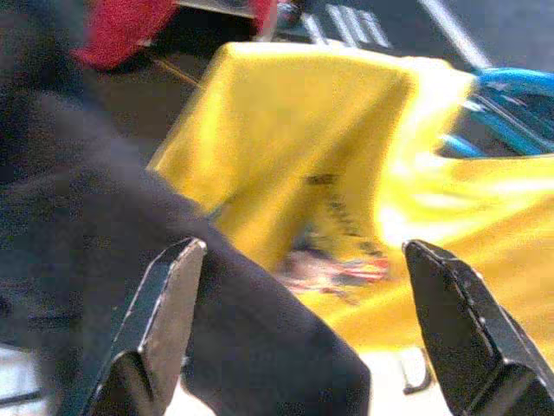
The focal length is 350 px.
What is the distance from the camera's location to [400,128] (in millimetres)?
212

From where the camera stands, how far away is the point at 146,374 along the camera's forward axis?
0.232ft

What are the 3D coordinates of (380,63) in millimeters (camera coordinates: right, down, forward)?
(60, -85, 212)

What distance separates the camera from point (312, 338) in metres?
0.124

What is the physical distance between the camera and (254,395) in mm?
126

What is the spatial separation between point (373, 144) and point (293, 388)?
0.524 ft

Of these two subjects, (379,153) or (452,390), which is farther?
(379,153)

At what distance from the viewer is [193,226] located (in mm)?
118

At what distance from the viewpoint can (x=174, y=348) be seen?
84mm

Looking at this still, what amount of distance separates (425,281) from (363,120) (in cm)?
15.5

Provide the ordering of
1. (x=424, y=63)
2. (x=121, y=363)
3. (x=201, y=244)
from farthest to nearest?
(x=424, y=63) > (x=201, y=244) > (x=121, y=363)

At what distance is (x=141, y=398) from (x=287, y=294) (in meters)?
0.065

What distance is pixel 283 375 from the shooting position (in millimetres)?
123

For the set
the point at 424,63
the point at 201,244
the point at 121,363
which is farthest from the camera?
the point at 424,63

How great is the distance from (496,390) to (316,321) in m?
0.067

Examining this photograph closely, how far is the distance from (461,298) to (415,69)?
0.168m

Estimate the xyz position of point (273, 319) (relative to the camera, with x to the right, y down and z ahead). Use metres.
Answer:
(-0.003, 0.039, 0.122)

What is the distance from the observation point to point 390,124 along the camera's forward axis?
21.6cm

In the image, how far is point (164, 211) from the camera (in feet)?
0.384

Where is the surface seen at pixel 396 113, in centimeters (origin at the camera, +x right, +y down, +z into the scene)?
(7.0, -5.6, 21.3)

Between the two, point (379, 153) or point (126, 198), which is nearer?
point (126, 198)

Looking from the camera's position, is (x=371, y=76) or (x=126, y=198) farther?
(x=371, y=76)

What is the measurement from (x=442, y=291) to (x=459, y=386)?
2.1 cm
